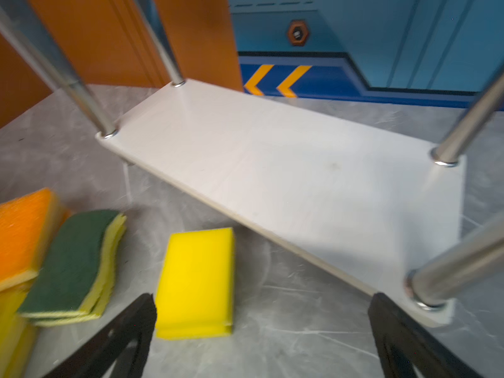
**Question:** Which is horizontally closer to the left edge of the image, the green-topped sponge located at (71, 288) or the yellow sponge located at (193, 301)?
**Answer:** The green-topped sponge

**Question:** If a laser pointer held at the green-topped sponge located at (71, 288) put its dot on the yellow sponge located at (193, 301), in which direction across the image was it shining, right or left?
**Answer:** Right

